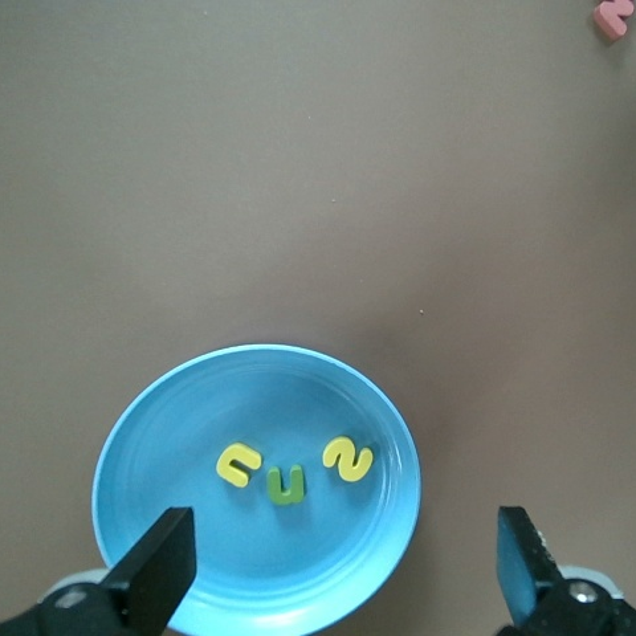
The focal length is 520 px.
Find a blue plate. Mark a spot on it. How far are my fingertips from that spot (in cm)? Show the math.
Where the fingertips would meet: pixel (348, 517), depth ≈ 16.4 cm
Blue plate: pixel (289, 569), depth ≈ 34.4 cm
Forward = object depth - fingertip depth = 34.4 - 16.4 = 18.0 cm
Right of the fingertips ≈ -5.1 cm
Down from the fingertips ≈ 10.3 cm
Straight-line distance = sqrt(forward^2 + right^2 + down^2) = sqrt(18.0^2 + (-5.1)^2 + 10.3^2) = 21.4 cm
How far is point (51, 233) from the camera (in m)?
0.296
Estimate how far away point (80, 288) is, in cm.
30.2
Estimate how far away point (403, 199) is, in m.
0.334
